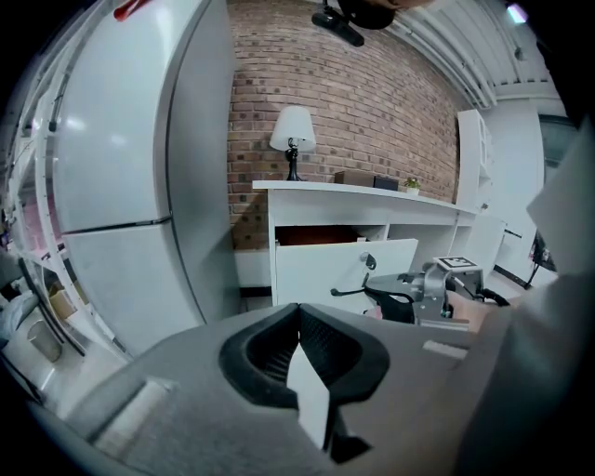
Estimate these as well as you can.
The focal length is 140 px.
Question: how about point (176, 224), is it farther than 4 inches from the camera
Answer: Yep.

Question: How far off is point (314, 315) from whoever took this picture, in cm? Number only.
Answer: 8.4

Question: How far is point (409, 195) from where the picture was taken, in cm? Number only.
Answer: 27.1

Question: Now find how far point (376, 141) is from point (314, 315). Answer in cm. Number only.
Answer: 113.7

